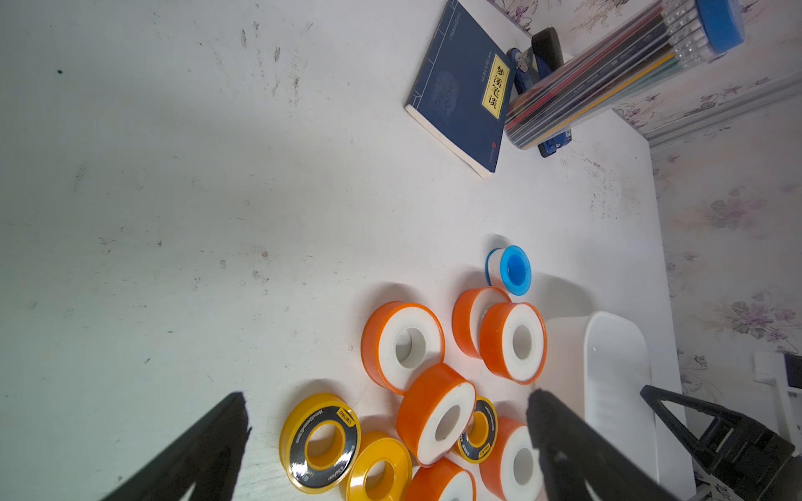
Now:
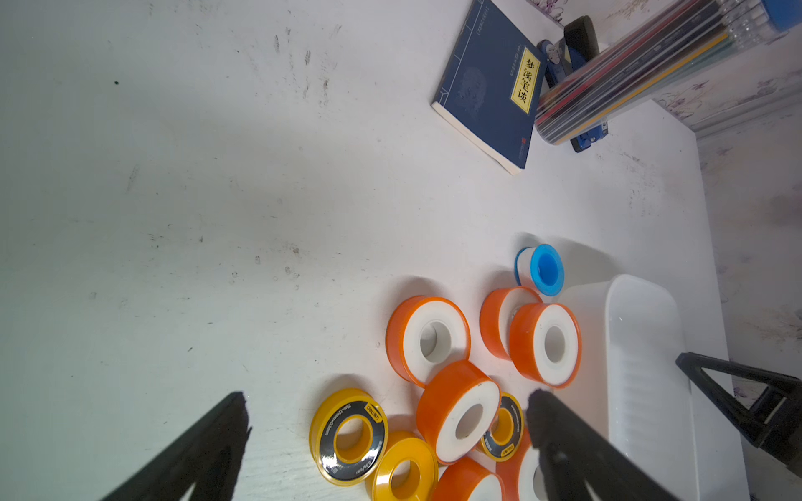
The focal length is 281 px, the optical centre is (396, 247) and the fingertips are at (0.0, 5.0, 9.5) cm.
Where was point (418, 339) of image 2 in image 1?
[394, 344]
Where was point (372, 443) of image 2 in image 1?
[345, 448]
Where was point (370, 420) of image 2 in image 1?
[343, 425]
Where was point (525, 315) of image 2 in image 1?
[494, 315]
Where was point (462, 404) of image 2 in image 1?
[442, 406]
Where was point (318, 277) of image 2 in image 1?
[289, 280]
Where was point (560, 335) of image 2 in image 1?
[527, 334]
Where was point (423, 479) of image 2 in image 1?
[397, 478]
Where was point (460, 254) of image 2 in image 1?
[433, 257]
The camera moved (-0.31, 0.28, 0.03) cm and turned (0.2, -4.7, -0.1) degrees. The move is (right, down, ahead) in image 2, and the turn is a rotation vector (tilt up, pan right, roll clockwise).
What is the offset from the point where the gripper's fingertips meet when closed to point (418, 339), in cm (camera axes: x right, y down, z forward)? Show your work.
Match in image 1: (394, 344)
Lens distortion: small
With the camera's turn undone = (394, 344) rotated by (-0.2, 4.7, 0.1) degrees = (417, 345)
Shift in y = 345 - 339 = 6 px, too small to triangulate
Estimated depth ≈ 22.9 cm
Right of the camera ≈ 1.8 cm
Down from the camera ≈ 7.0 cm
From the fingertips = (right, down, depth) - fingertips = (1.8, 7.0, 22.9) - (0.0, 5.0, 9.5) = (1.8, 2.0, 13.4) cm
Between the fingers? no
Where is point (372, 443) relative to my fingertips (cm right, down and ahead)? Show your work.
Match in image 1: (345, 448)
Lens distortion: small
With the camera's turn undone = (345, 448) rotated by (-0.2, 4.7, 0.1) degrees = (368, 447)
Shift in x = 368 - 372 = -4 px, too small to triangulate
Estimated depth ≈ 20.5 cm
Right of the camera ≈ -1.8 cm
Down from the camera ≈ 13.4 cm
From the fingertips = (right, down, depth) - fingertips = (-1.8, 13.4, 20.5) - (0.0, 5.0, 9.5) = (-1.8, 8.4, 11.0) cm
Between the fingers? no
